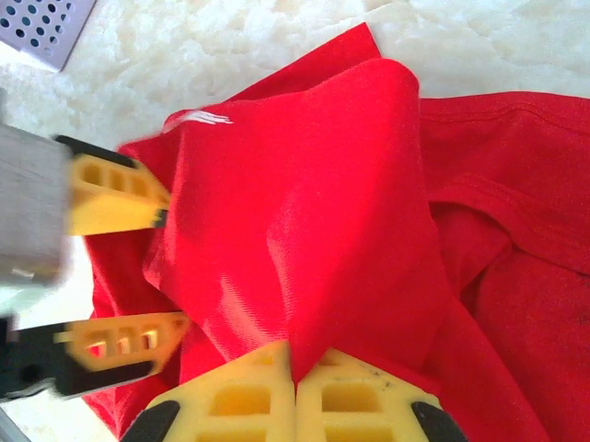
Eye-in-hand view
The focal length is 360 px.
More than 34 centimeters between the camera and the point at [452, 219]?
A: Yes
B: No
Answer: B
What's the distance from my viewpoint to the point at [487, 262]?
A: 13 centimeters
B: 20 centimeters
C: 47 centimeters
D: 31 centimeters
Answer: B
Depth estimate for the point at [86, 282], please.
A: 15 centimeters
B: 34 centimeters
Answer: B
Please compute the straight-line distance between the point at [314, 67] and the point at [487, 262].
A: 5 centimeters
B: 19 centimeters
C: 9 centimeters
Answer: B
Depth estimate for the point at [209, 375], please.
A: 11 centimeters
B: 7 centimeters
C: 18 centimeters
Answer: B
